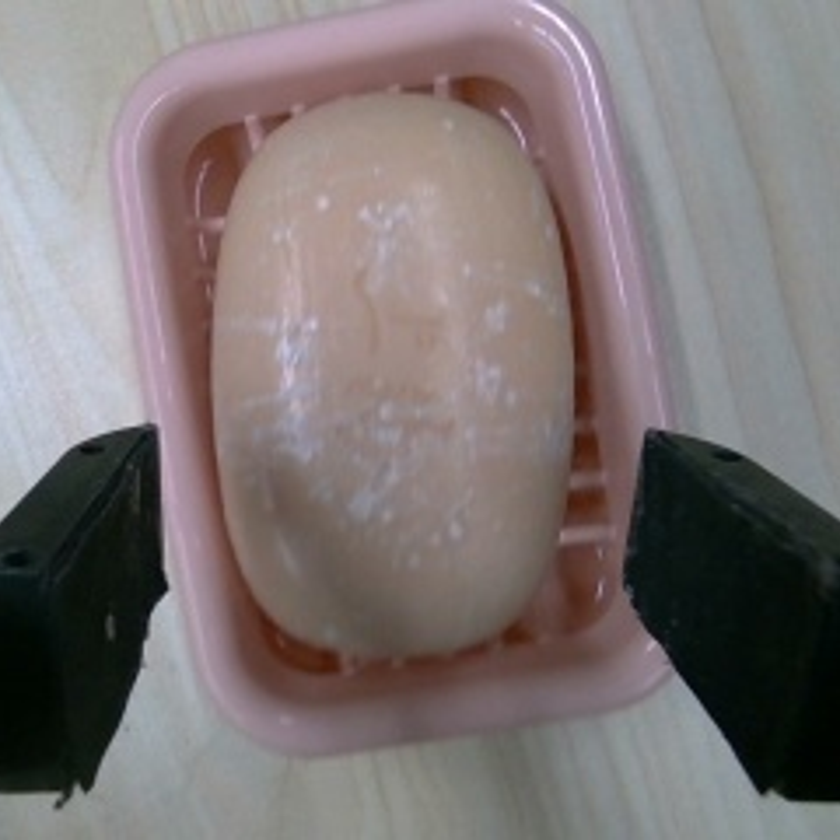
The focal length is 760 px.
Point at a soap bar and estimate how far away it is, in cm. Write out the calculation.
Pixel: (397, 348)
Edges: (392, 96), (392, 656)
Apparent span = 656 - 96 = 560 px
Physical span ≈ 8.8 cm
Distance from the camera = focal length · physical span / apparent span = 760 · 8.8 / 560 = 11.9 cm
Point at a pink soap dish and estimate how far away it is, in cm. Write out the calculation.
Pixel: (498, 54)
Edges: (152, 410), (654, 334)
Apparent span = √((654 - 152)² + (410 - 334)²) = 508 px
Physical span ≈ 8.1 cm
Distance from the camera = focal length · physical span / apparent span = 760 · 8.1 / 508 = 12.1 cm
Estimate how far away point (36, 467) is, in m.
0.162
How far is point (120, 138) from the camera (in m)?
0.126
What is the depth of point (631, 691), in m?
0.120
